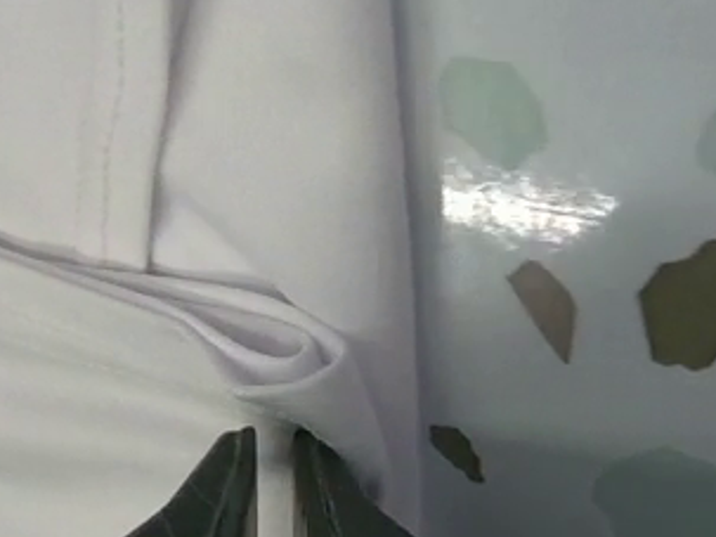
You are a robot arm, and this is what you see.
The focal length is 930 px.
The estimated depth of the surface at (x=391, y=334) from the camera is 13.7 centimetres.
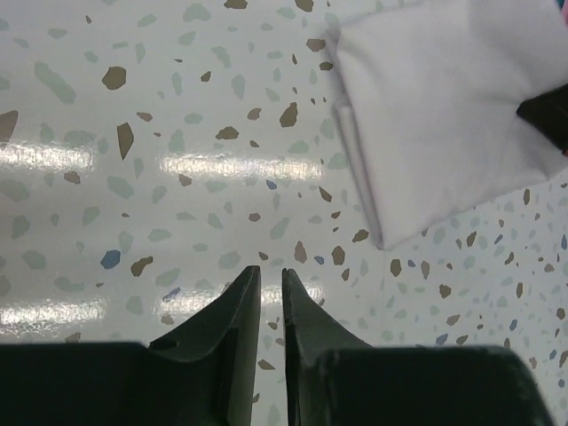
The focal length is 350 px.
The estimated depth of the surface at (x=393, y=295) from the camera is 36.3 centimetres.
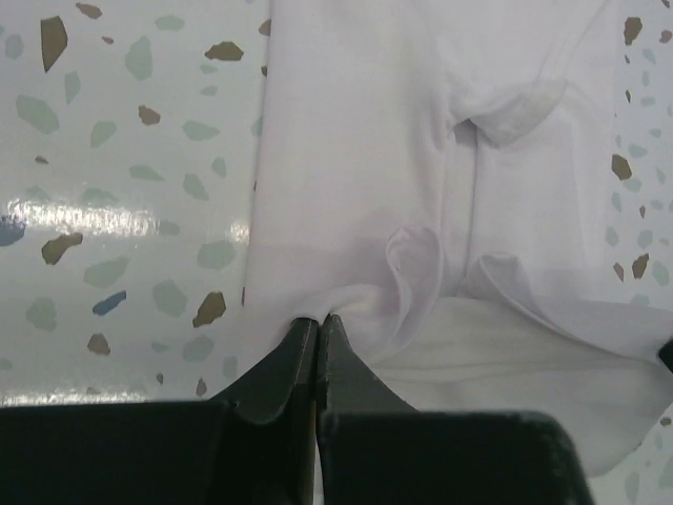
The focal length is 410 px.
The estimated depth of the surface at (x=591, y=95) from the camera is 27.9 centimetres.
